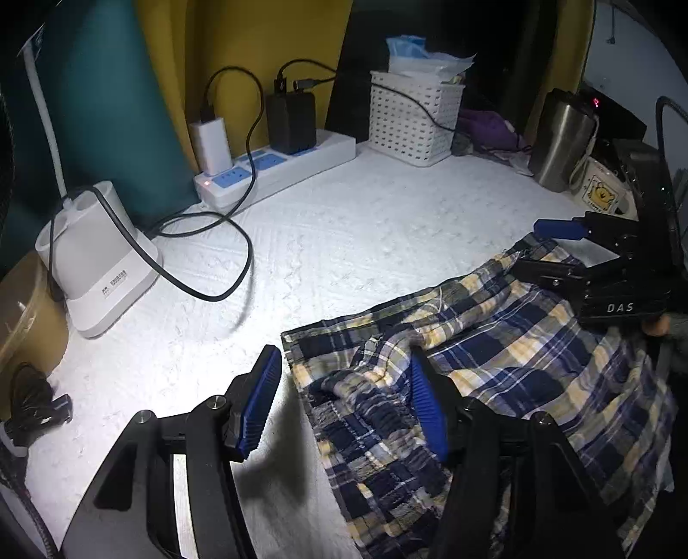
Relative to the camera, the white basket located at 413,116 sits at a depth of 26.2 cm.
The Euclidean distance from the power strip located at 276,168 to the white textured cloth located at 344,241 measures 11.0 cm.
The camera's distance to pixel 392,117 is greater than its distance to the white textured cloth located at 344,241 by 7.2 cm.
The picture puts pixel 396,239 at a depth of 21.3 cm.
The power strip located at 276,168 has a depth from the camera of 24.0 cm.
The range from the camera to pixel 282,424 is 11.8 cm.
